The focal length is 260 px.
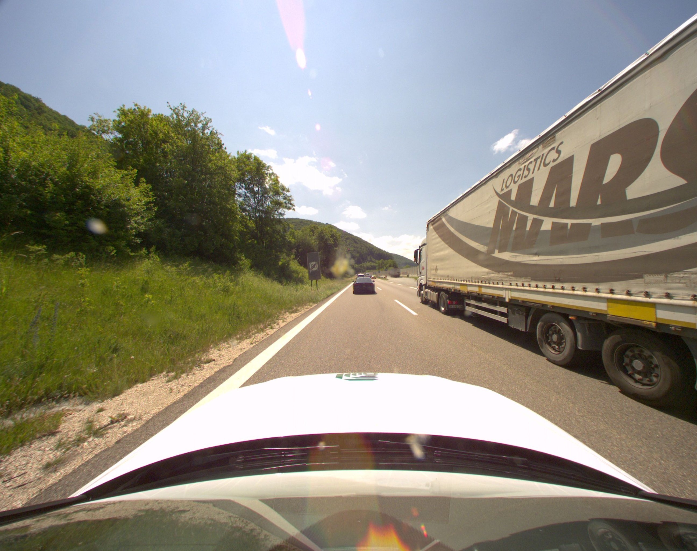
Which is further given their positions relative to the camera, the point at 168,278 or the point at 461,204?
the point at 168,278

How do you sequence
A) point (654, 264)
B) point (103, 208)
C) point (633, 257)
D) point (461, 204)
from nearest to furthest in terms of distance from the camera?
point (654, 264) < point (633, 257) < point (461, 204) < point (103, 208)

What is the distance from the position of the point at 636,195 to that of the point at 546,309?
7.19ft

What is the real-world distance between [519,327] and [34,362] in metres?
8.83

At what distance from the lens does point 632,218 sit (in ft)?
10.1

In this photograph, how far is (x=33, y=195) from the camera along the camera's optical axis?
10.5 m

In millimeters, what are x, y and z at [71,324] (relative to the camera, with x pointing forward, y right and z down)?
(5994, -6487, 1141)

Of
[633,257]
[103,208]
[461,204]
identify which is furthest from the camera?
[103,208]

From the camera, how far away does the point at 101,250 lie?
10.3 metres

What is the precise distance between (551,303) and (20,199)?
15.6m

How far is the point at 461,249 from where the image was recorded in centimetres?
818

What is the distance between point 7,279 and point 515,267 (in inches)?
456

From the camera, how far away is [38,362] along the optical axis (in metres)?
4.38

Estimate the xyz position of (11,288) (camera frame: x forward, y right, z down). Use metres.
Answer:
(6.21, -8.15, 0.35)

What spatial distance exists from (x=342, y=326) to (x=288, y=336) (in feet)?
5.81

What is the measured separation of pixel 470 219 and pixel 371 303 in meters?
7.85

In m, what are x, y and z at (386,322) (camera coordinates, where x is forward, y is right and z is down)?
(8.41, 1.06, 1.56)

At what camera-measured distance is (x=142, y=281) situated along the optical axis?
928cm

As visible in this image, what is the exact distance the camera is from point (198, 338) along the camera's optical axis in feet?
21.7

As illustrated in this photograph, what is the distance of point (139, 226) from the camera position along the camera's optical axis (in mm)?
13946

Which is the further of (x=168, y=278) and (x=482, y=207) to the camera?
(x=168, y=278)

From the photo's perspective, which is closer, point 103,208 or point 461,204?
point 461,204

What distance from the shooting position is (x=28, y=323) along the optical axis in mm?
5471
